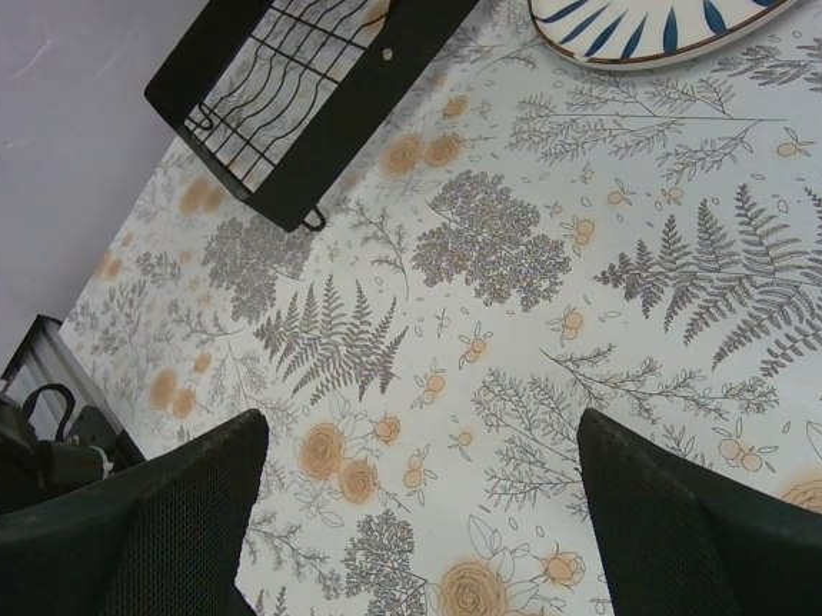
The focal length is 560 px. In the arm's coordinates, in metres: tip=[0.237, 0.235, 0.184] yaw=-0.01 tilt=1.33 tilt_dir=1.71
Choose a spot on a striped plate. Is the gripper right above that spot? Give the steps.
Striped plate: at (606, 35)
Spot straight below the gripper: (601, 504)
Offset right in the picture ~ 0.046 m
Offset up in the picture ~ 0.292 m
Picture right, in the arm's axes = (cos(yaw), sin(yaw)) = (cos(-0.01), sin(-0.01)) = (1.000, -0.010)
Picture up, in the arm's axes = (-sin(yaw), cos(yaw)) = (0.010, 1.000)
Move = offset right * picture right + offset up * picture up = 0.046 * (1.000, -0.010) + 0.292 * (0.010, 1.000) = (0.049, 0.292) m
New position = tip + move = (0.237, 0.235) + (0.049, 0.292) = (0.286, 0.527) m
Distance to move = sqrt(0.049**2 + 0.292**2) = 0.296 m
Lined up (within 0.02 m)? 0.296 >= 0.02, so no
